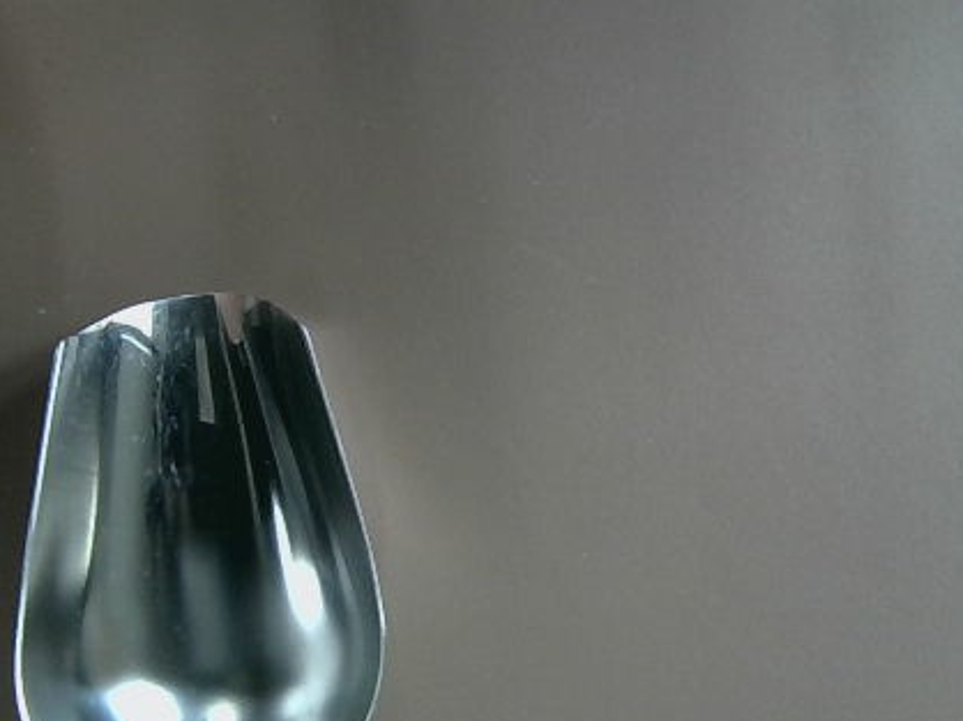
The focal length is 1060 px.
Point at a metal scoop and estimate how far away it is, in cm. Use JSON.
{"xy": [199, 611], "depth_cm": 29.8}
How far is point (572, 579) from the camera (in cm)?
32.6
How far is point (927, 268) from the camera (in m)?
0.328
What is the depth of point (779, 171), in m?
0.325
